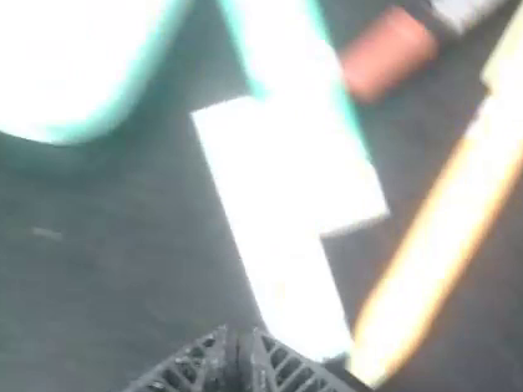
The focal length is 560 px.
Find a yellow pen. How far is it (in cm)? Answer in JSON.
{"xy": [472, 192], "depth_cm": 15.3}
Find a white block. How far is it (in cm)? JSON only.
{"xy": [285, 217], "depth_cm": 14.4}
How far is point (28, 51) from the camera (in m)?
0.146
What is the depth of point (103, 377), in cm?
14.1
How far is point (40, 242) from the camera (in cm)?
14.3
